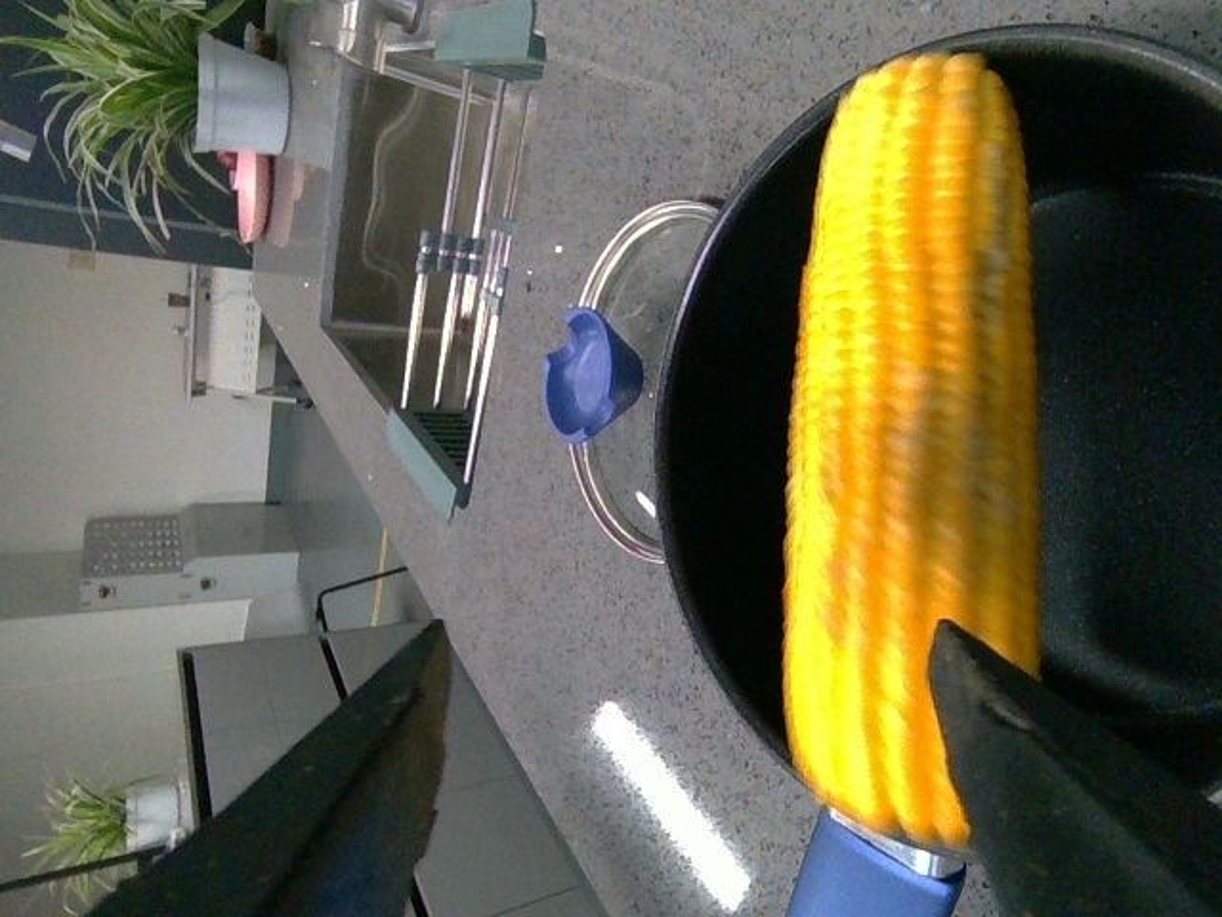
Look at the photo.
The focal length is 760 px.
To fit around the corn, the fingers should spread 4.7 cm.
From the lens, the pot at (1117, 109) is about 15.4 cm away.
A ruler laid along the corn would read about 15.6 cm.
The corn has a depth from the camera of 14.0 cm.
